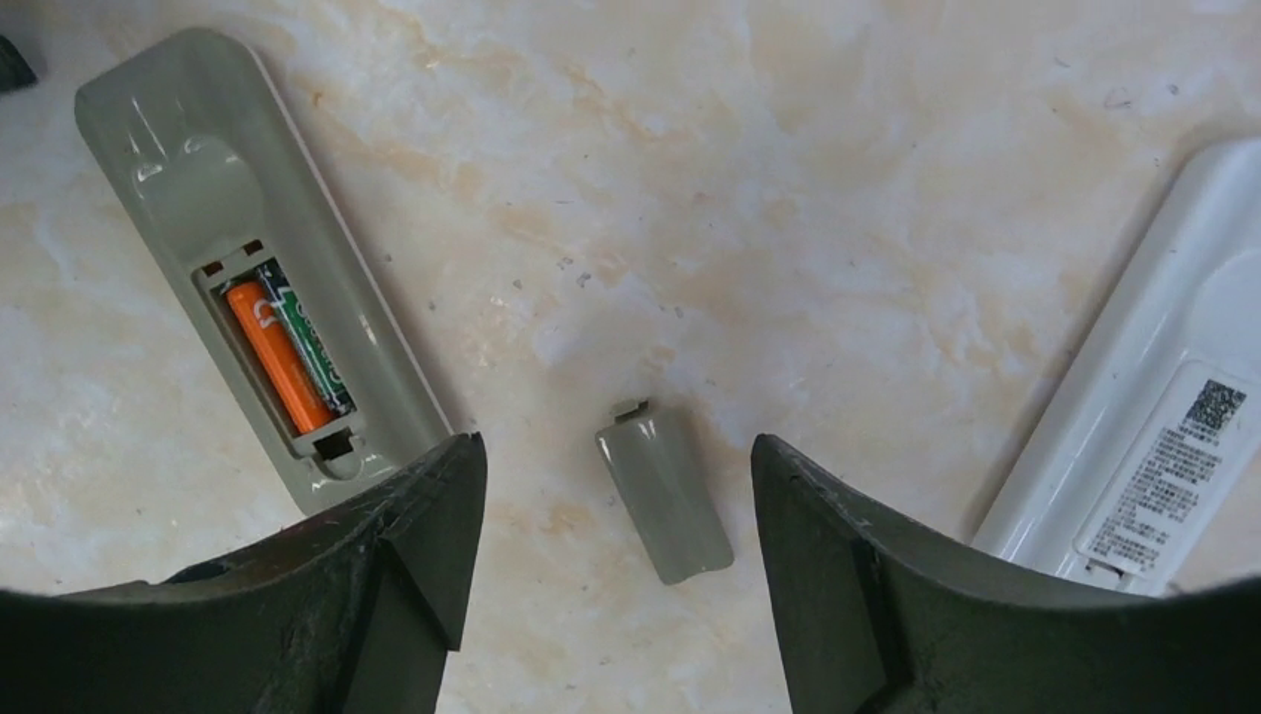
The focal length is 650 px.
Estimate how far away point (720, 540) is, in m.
0.193
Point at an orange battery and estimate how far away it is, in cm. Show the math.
Position in the image: (247, 298)
Endpoints: (239, 285), (317, 426)
Apparent size = √((317 − 239)² + (426 − 285)²) = 161 px
Real size ≈ 4.2 cm
Distance = focal length × real size / apparent size = 650 × 4.2 / 161 = 17.0 cm
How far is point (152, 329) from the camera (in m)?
0.192
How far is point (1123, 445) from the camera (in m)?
0.162
